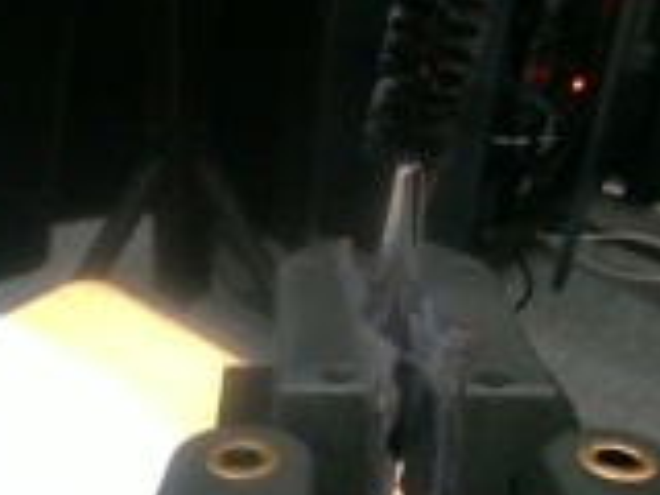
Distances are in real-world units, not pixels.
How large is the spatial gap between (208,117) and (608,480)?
1.530 meters

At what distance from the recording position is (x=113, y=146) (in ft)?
5.142

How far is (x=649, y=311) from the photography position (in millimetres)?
1825

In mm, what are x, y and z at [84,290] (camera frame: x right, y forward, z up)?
(-182, 656, -32)

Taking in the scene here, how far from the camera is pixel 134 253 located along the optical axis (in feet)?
5.965

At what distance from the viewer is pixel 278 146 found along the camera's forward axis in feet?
5.283

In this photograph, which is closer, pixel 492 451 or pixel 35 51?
pixel 492 451

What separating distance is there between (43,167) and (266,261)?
408mm

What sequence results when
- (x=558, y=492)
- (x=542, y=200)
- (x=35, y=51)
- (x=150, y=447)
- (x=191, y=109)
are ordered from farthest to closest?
(x=542, y=200)
(x=191, y=109)
(x=35, y=51)
(x=150, y=447)
(x=558, y=492)

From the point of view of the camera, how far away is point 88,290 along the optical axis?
657mm

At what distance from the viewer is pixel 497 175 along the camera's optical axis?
1.774m

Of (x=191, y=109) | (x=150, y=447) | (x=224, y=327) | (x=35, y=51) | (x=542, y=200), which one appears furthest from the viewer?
(x=542, y=200)

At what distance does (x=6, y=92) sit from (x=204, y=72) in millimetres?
328

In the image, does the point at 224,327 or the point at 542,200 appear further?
the point at 542,200

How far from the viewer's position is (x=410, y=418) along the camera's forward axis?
3.42 inches

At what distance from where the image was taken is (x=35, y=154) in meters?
1.414

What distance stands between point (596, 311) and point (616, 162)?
21.44 inches

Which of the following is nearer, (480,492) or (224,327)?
(480,492)

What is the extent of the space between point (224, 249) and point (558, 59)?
832 mm

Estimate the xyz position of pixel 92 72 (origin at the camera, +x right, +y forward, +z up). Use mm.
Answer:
(-390, 1464, 287)

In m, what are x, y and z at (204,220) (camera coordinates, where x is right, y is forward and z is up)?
(-0.232, 1.640, 0.049)

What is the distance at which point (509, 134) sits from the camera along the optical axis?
177.5cm

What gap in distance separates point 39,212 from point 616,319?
111.6 cm
